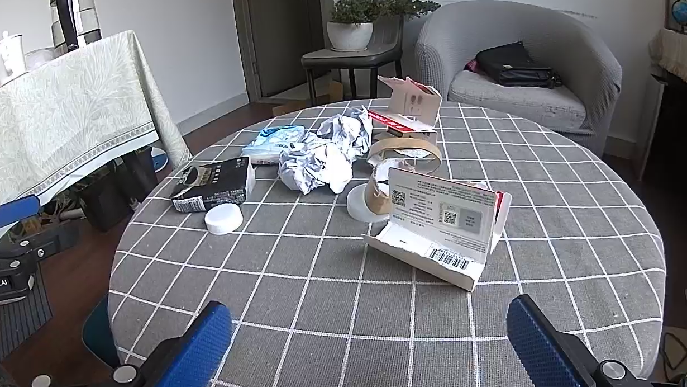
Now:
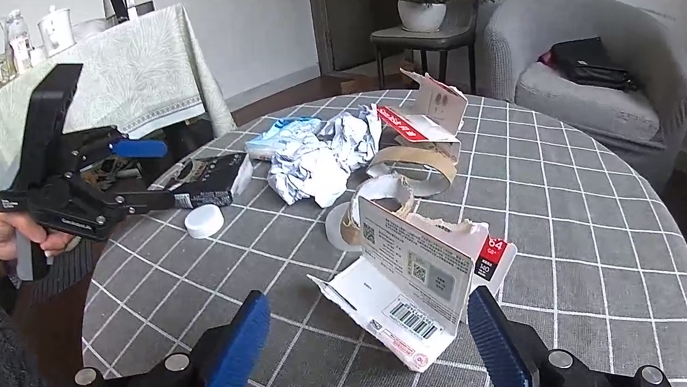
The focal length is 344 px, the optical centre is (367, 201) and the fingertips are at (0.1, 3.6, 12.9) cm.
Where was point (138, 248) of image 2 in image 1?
[156, 253]
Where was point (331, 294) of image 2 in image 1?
[383, 246]
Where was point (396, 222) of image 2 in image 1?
[428, 181]
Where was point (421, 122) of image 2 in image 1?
[402, 118]
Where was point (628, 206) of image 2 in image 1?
[578, 167]
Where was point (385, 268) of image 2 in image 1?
[415, 225]
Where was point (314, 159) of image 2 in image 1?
[324, 152]
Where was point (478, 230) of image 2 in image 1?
[480, 186]
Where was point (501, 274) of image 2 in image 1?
[503, 217]
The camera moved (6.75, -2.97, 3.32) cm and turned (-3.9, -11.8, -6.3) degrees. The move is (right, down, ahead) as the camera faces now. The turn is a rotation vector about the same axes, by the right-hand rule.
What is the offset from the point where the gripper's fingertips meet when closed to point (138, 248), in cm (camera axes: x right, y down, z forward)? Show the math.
In image 1: (156, 253)
Lens distortion: too large to triangulate
Estimated depth ≈ 23.2 cm
Right of the camera ≈ -18.6 cm
Down from the camera ≈ 3.9 cm
From the fingertips = (right, down, depth) - fingertips = (-18.6, 3.9, 23.2) - (0.1, 3.6, 12.9) = (-18.7, 0.3, 10.3) cm
Between the fingers? no
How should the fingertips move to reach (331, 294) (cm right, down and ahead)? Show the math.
In image 1: (383, 246)
Lens distortion: small
Corrected for the turn = (383, 246) rotated by (3.9, 11.8, 6.3) degrees = (451, 229)
Shift in x = 451 - 331 = 120 px
Pixels from centre = 451 - 367 = 84 px
Depth = (focal length * move right - pixels from centre * move ahead) / shift = (344 * 6.75 - 84 * 3.32) / 120 = (2322 - 278.88) / 120 = 2043.12 / 120 = 17.0 cm
Right of the camera ≈ -1.9 cm
Down from the camera ≈ 4.7 cm
From the fingertips = (right, down, depth) - fingertips = (-1.9, 4.7, 17.0) - (0.1, 3.6, 12.9) = (-2.0, 1.1, 4.1) cm
Between the fingers? no
